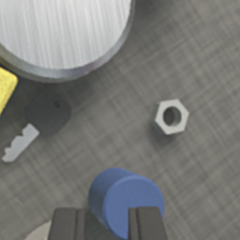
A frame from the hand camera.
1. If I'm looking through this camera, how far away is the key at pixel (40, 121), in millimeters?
about 222 mm
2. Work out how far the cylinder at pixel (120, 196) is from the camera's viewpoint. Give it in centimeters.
about 20.1 cm
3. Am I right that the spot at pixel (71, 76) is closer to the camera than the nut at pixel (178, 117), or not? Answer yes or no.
yes
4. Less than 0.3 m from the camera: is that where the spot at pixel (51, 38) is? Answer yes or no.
yes
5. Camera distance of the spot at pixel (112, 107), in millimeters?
about 238 mm
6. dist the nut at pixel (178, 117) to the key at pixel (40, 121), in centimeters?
about 8.5 cm
